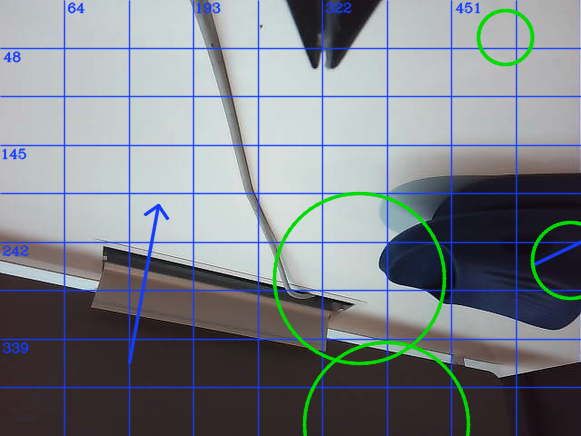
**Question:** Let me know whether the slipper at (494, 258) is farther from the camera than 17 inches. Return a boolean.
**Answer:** False

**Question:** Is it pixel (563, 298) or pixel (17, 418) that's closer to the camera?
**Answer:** Pixel (563, 298).

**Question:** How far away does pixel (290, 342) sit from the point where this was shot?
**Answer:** 26.4 inches.

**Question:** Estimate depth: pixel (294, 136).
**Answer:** 13.0 inches.

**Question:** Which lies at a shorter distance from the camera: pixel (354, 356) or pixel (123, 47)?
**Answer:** Pixel (123, 47).

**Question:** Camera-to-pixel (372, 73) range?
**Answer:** 10.7 inches.

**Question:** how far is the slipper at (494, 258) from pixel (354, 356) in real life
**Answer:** 19.0 inches.

